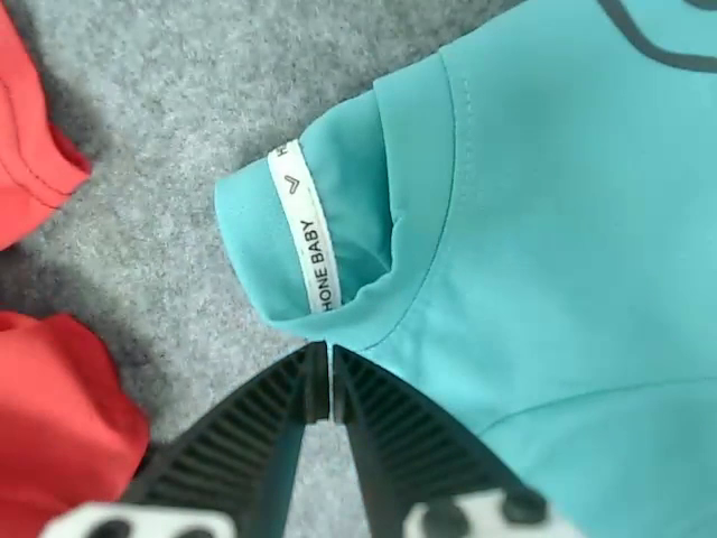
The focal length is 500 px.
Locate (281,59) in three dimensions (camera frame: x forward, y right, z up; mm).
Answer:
(158, -24, 66)

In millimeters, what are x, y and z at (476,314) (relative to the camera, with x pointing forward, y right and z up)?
(159, 38, -14)

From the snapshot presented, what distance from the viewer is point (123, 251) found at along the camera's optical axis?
6.86 inches

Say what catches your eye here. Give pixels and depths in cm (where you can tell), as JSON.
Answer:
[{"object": "teal hem", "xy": [370, 325]}, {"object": "white label", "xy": [306, 231], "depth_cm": 15.0}]

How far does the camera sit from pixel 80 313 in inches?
7.06

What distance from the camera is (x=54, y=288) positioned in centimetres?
17.9

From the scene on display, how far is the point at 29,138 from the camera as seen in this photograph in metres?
0.152

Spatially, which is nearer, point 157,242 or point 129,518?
point 129,518

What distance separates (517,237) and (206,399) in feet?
0.399

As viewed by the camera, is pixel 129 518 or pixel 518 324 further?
pixel 518 324

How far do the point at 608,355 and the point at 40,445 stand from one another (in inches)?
6.88

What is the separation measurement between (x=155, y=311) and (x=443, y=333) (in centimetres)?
10.0

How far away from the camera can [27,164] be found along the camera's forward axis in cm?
15.4

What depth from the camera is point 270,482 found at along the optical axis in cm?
8.8

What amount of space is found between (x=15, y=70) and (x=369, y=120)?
11.2cm

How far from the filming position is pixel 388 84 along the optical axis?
0.147m

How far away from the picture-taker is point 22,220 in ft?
0.542
